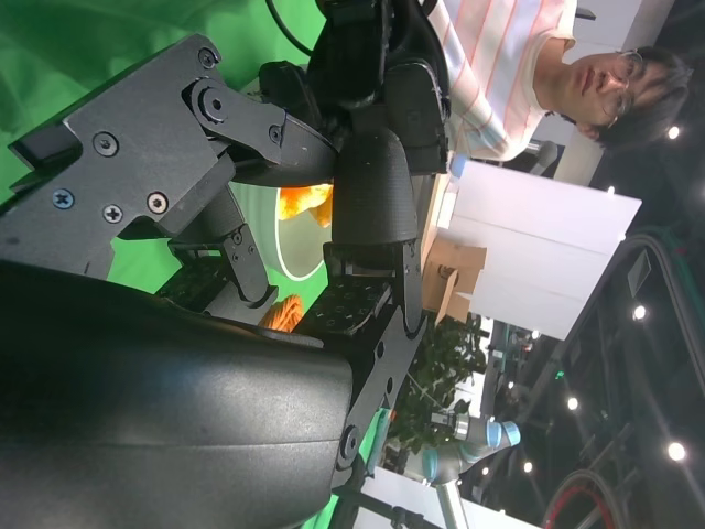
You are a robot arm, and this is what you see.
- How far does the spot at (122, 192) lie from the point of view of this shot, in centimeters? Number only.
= 8.9
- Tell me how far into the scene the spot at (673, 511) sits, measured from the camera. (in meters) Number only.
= 3.215
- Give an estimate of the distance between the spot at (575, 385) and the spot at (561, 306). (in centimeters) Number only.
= 285.2
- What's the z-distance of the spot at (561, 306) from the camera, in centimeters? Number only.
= 268.5
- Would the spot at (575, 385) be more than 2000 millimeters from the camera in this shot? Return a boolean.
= True
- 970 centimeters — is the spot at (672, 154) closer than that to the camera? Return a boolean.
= True
